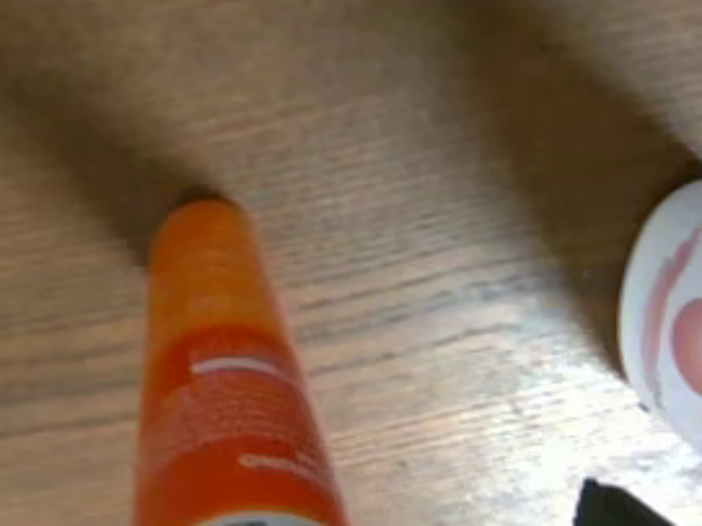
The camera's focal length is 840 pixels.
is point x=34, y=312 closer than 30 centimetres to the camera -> yes
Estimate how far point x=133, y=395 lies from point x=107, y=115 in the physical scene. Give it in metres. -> About 0.073 metres apart.
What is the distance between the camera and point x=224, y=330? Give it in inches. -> Around 5.2 inches.
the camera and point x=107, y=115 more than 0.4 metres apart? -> no
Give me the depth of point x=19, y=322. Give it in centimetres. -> Estimated at 20.0 centimetres.
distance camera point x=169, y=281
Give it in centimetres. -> It's about 16.2 centimetres away.
